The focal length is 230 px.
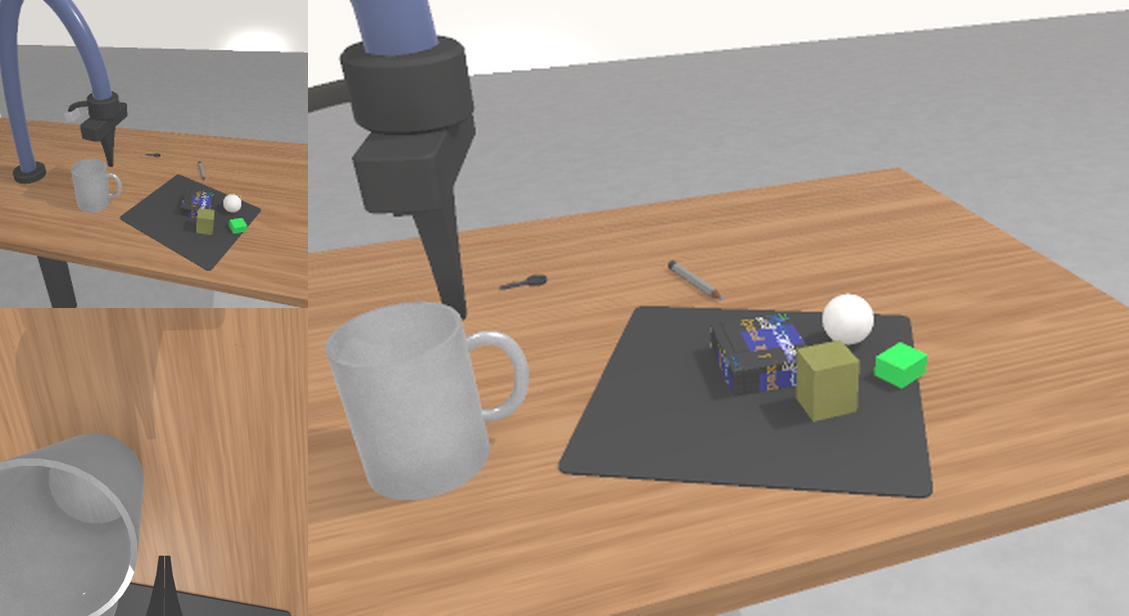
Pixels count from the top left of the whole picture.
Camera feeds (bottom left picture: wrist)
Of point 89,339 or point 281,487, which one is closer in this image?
point 89,339

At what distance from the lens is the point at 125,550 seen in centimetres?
14.0

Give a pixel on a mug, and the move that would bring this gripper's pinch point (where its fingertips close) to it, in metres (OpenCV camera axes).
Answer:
[53, 530], offset (-0.082, -0.007, 0.048)

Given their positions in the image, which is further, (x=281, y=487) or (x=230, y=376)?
(x=281, y=487)

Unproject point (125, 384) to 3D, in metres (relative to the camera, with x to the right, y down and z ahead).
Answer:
(-0.023, -0.063, 0.190)

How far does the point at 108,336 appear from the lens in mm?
182

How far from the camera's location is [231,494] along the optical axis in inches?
8.35

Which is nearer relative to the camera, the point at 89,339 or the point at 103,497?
the point at 89,339

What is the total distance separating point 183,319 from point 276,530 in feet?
0.687

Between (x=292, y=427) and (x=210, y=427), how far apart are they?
0.075m

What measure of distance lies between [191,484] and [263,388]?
0.341 ft

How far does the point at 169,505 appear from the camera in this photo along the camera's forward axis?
21.3cm

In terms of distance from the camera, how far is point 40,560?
5.92 inches

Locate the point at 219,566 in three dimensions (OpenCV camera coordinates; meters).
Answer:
(0.067, 0.105, 0.228)

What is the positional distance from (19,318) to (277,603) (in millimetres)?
353

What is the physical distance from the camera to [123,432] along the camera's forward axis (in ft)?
0.652

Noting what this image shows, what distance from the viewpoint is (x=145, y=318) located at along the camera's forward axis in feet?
0.590

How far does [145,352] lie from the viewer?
0.607 ft
